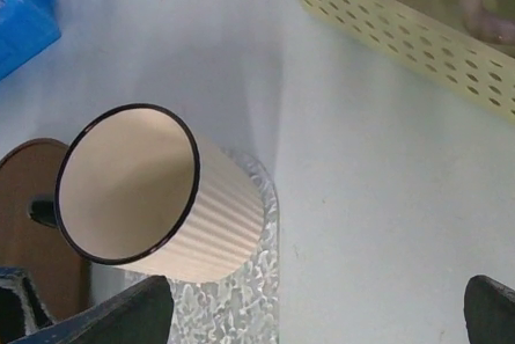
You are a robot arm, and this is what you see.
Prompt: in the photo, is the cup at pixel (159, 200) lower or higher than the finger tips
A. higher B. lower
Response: A.

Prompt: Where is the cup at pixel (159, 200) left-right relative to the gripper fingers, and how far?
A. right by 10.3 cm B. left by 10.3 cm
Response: B.

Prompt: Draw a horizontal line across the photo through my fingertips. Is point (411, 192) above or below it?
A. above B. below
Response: A.

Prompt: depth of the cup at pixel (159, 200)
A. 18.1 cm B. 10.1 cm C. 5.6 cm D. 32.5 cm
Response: D.

